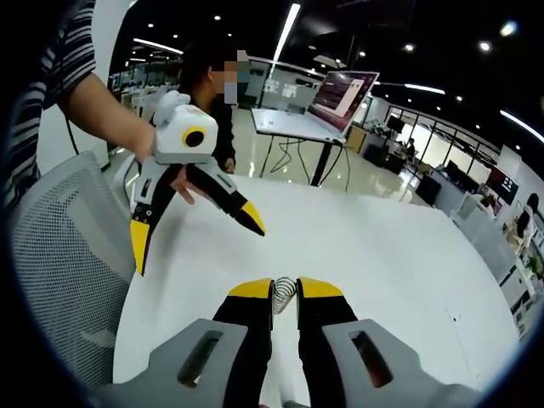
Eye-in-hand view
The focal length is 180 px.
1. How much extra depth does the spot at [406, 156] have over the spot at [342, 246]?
The depth gap between the spot at [342, 246] and the farther spot at [406, 156] is 141.7 inches.
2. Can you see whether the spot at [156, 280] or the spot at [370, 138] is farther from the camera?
Between the spot at [156, 280] and the spot at [370, 138], the object deeper in the scene is the spot at [370, 138].
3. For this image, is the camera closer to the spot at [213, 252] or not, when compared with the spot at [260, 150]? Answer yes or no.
yes
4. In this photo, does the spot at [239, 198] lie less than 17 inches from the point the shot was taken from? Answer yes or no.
yes
